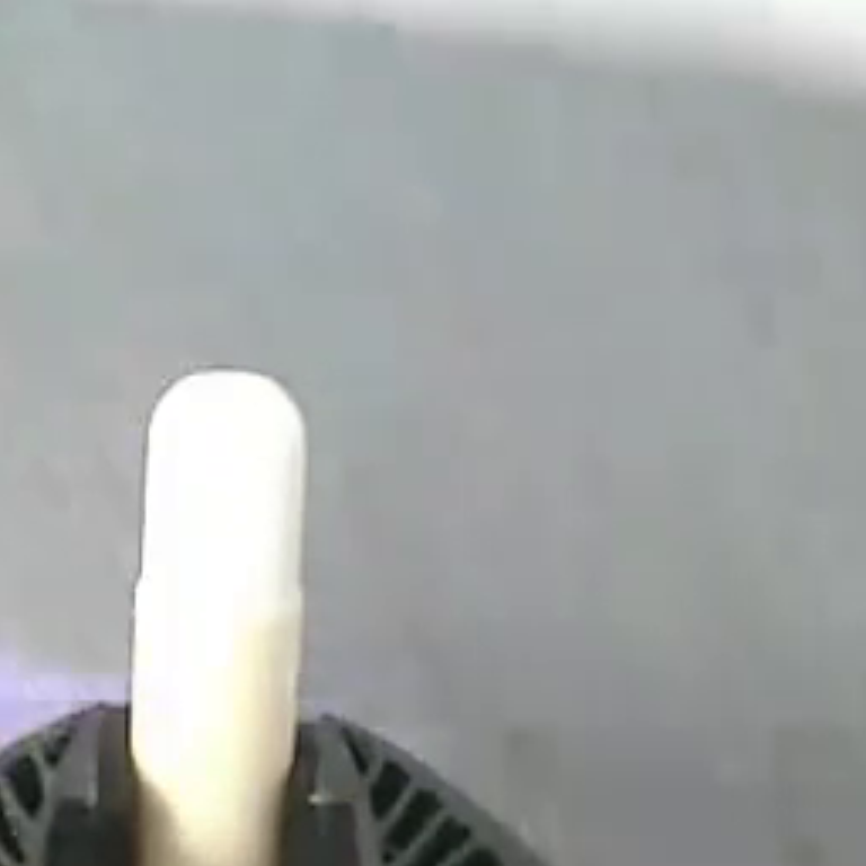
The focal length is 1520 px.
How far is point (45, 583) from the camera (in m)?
0.43
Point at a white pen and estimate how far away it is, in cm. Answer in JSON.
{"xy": [211, 715], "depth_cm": 12.0}
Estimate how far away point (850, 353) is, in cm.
44.3
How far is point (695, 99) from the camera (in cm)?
50.0
